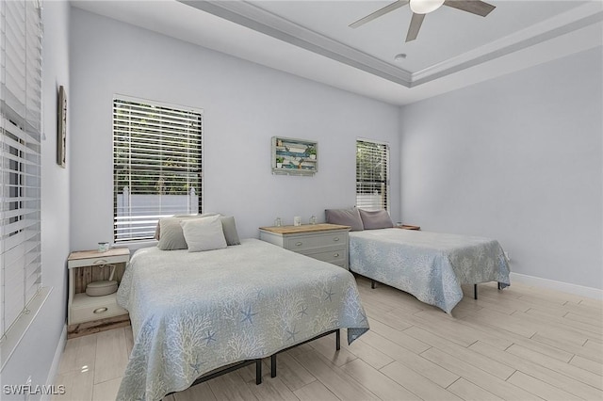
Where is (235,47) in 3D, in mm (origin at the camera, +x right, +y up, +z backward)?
(-794, 1830, -3330)

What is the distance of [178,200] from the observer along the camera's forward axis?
3.23 meters

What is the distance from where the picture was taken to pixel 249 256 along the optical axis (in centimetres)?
251

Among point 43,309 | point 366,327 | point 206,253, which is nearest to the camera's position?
point 43,309

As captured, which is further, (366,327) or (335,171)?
(335,171)

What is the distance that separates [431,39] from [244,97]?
8.07 feet

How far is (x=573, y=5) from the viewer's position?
284 cm

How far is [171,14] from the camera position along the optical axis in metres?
2.73

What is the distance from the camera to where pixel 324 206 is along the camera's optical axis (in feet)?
14.8

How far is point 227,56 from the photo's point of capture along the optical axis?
11.5 feet

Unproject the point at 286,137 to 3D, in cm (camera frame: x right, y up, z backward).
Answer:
(-21, 91, -403)

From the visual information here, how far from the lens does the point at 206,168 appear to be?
336 centimetres

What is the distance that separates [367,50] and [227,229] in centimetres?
298

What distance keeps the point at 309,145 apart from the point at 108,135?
255 cm

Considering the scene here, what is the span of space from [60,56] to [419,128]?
201 inches

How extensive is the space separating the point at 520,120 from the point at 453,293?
2.85 m

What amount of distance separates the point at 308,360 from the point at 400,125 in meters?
4.83

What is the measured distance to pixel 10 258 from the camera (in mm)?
1122

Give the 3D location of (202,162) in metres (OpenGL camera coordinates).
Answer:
(-1.19, 0.46, -3.35)

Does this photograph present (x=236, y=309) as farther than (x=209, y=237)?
No

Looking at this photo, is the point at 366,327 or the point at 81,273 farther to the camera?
the point at 81,273

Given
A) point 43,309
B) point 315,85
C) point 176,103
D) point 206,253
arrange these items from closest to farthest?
point 43,309 < point 206,253 < point 176,103 < point 315,85

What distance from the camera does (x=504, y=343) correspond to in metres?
2.32
